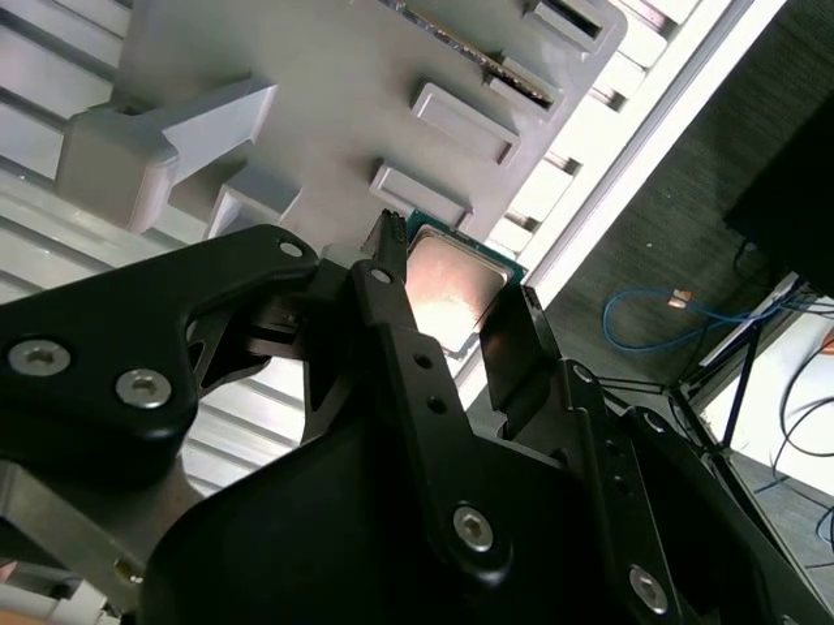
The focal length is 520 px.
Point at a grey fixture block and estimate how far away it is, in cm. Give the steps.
Position in the image: (435, 107)
Opposite edges: (419, 96), (513, 154)
Span in the image = √((513 - 419)² + (154 - 96)²) = 110 px
Actual span ≈ 5.7 cm
Depth = focal length · actual span / span in the image = 520 · 5.7 / 110 = 26.9 cm
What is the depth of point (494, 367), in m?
0.147
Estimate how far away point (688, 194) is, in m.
1.153
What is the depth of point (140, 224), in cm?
16.3
